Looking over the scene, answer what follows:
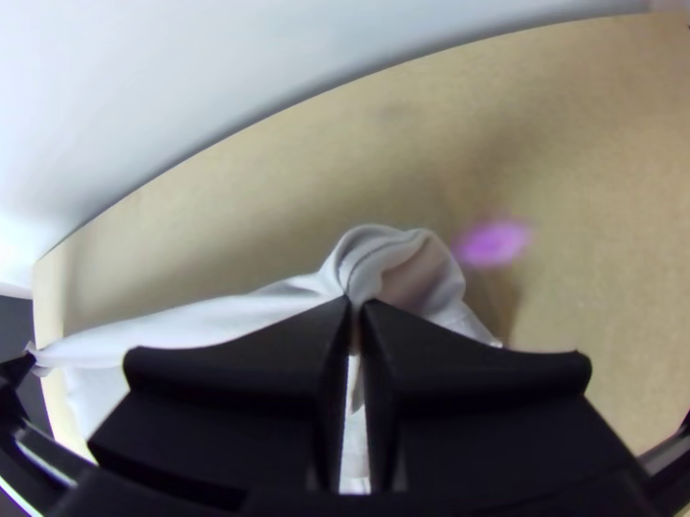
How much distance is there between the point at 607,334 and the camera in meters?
0.14

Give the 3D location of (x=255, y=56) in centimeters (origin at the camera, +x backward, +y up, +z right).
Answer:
(-21.6, 15.7, -7.3)

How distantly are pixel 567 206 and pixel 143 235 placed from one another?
0.37 m

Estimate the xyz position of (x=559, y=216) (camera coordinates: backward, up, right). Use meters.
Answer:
(-0.156, 0.020, 0.120)

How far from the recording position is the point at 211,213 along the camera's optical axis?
0.26 m

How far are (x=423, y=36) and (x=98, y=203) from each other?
45.9 centimetres

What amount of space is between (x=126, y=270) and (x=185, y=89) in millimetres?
207

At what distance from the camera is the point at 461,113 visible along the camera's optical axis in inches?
7.19

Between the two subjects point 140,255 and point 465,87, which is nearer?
point 465,87

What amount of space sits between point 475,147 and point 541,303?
3.92 inches

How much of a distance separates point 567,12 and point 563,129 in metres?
0.15

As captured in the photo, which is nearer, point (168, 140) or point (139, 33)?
point (139, 33)

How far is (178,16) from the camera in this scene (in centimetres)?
15.8

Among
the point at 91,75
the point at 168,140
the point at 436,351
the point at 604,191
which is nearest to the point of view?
the point at 436,351

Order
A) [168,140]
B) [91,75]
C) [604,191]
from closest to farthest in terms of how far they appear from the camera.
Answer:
[604,191] < [91,75] < [168,140]

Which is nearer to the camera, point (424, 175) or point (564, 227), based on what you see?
point (564, 227)

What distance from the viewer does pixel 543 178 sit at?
0.527 feet

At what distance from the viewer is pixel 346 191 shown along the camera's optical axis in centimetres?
21.0

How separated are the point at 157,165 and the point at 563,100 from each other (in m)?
0.40

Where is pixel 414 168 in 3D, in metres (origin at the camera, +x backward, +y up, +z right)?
(-0.193, 0.055, 0.042)

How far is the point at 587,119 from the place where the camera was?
149 mm

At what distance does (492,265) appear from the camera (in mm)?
170

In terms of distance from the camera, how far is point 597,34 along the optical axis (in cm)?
14.2
